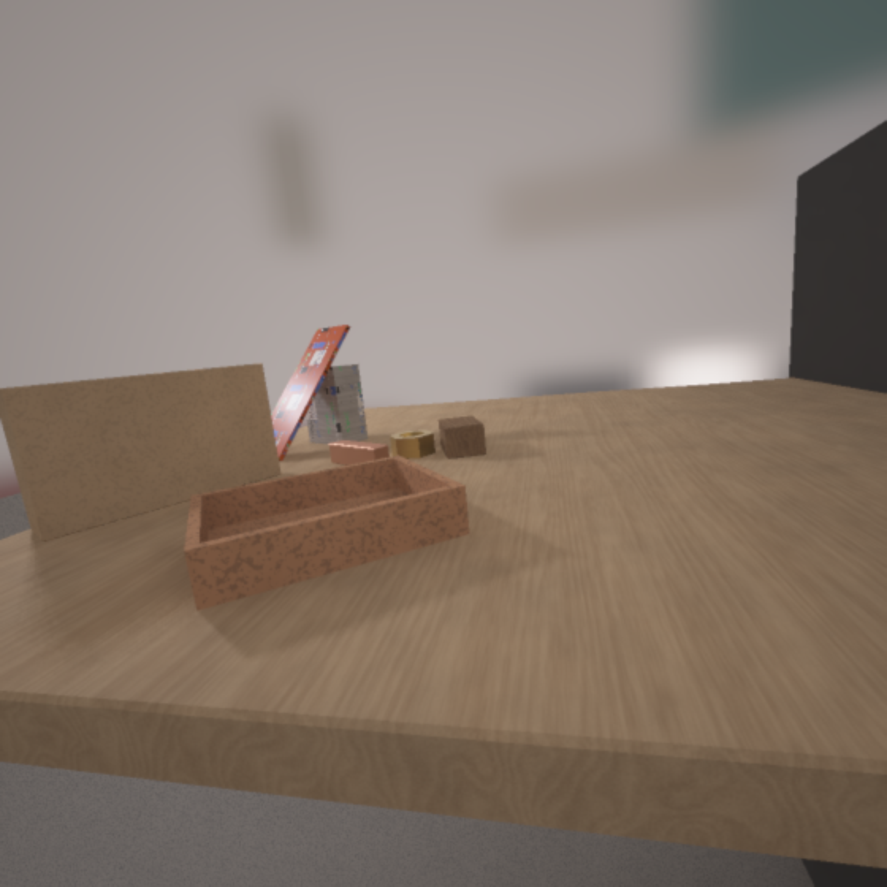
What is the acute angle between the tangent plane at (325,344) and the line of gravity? Around 41°.
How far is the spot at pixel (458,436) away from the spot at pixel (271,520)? Around 19 cm.
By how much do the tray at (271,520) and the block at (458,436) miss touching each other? Around 10 cm.
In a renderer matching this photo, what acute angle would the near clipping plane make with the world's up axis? Around 11°.
